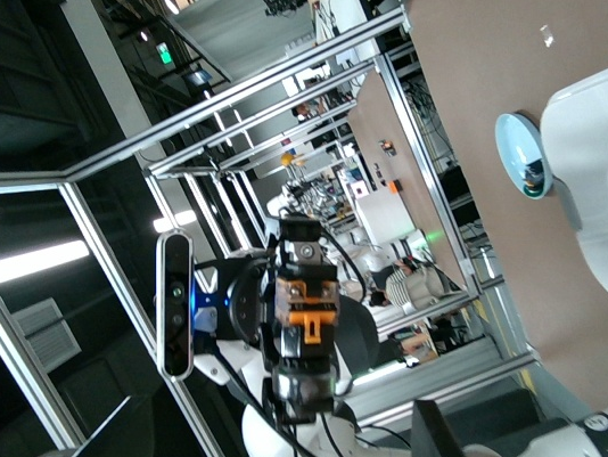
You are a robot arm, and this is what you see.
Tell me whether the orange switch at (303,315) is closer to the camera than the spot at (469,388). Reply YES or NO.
YES
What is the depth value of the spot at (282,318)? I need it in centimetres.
It's roughly 24.2 centimetres from the lens.
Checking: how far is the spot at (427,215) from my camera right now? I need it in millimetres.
Approximately 2336 millimetres.
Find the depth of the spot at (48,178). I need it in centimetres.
The depth is 137.3 centimetres.
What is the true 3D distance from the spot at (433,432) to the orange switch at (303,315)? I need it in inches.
About 4.6 inches, straight-line.
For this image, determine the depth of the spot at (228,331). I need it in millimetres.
The spot at (228,331) sits about 375 millimetres away.
